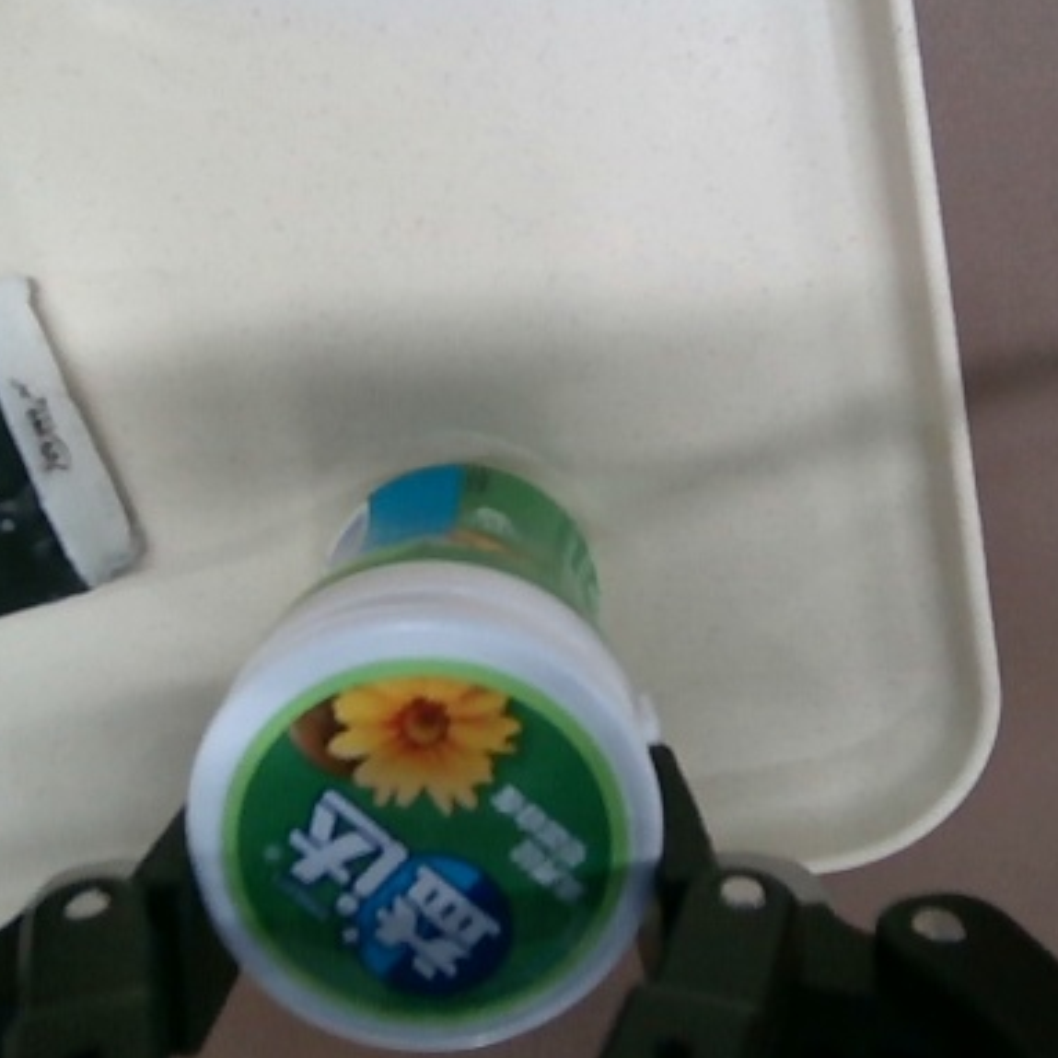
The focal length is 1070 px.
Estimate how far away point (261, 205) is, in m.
0.18
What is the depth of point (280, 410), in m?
0.19
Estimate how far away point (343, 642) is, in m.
0.12
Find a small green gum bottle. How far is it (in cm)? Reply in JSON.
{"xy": [432, 813], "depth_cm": 11.8}
